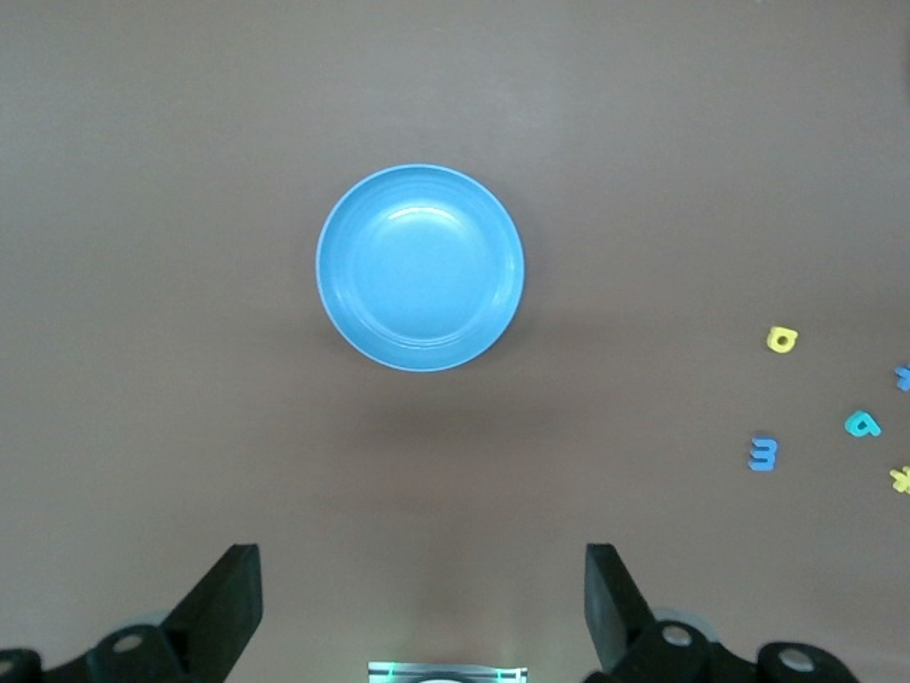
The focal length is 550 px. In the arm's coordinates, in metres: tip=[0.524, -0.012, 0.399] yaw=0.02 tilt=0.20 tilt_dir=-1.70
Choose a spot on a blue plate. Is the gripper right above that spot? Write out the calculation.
Blue plate: pixel (418, 255)
Where the gripper would land: (460, 297)
Error right in the picture: about -0.040 m
Error up in the picture: about 0.043 m
Picture right, in the arm's axes = (cos(yaw), sin(yaw)) = (cos(0.02), sin(0.02)) = (1.000, 0.020)
Picture up, in the arm's axes = (-sin(yaw), cos(yaw)) = (-0.020, 1.000)
Move = error right * picture right + error up * picture up = -0.040 * (1.000, 0.020) + 0.043 * (-0.020, 1.000) = (-0.041, 0.042) m
Target = tip + move = (0.524, -0.012) + (-0.041, 0.042) = (0.483, 0.030) m
Length of the move = sqrt((-0.041)^2 + 0.042^2) = 0.059 m
Lined up (within 0.02 m)? 0.059 >= 0.02, so no
